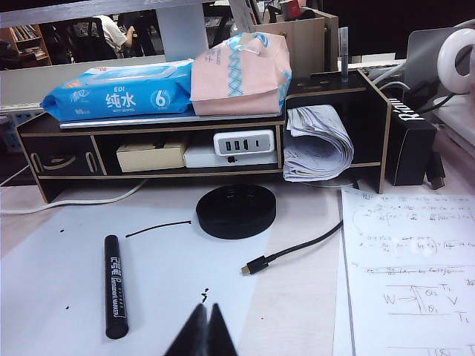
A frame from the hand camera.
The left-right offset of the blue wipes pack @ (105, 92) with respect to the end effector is 17.1 centimeters to the left.
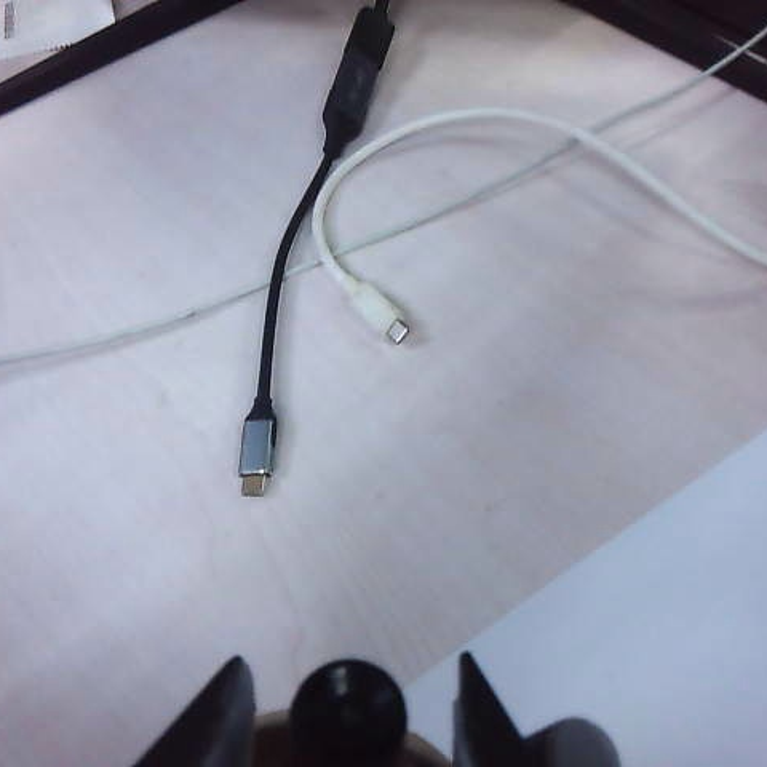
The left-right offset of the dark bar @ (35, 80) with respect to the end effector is 20.1 centimeters to the left.
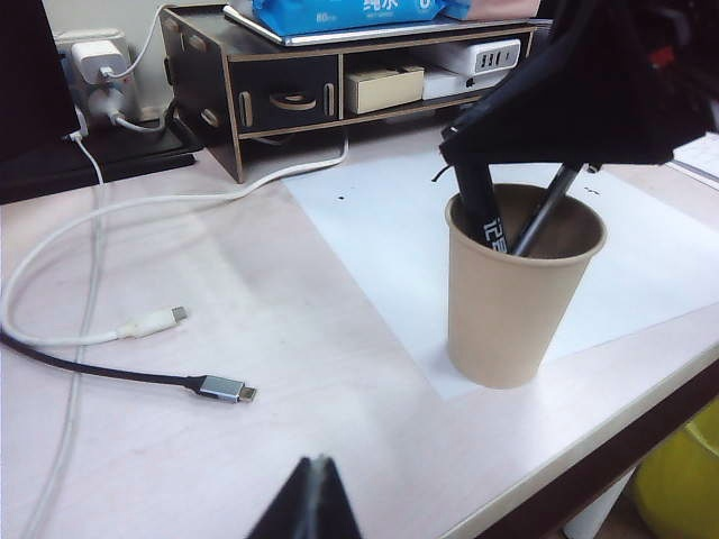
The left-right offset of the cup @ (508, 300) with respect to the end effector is 7.2 centimeters to the right.
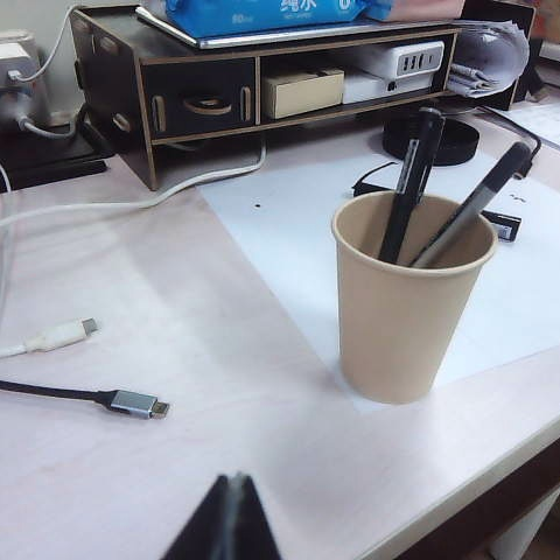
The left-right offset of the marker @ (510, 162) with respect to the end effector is 10.7 centimeters to the right.
